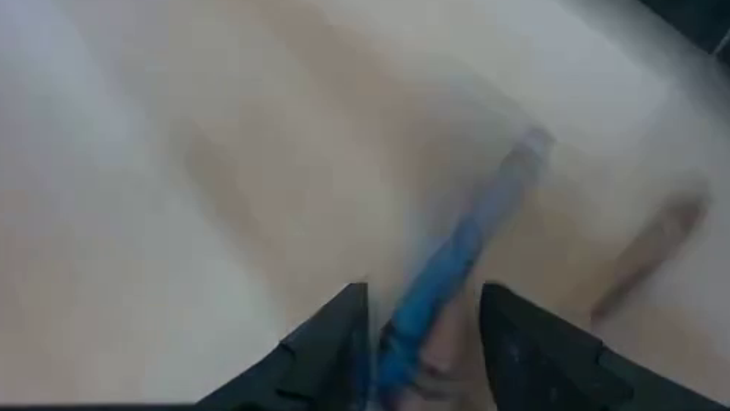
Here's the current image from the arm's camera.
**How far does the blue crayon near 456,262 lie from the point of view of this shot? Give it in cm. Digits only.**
9.9

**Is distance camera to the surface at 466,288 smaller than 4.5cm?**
no

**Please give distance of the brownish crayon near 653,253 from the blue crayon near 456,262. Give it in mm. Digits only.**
44

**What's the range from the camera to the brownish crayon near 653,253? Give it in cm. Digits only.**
10.1

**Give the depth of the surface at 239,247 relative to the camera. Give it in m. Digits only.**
0.098

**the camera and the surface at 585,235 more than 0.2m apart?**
no

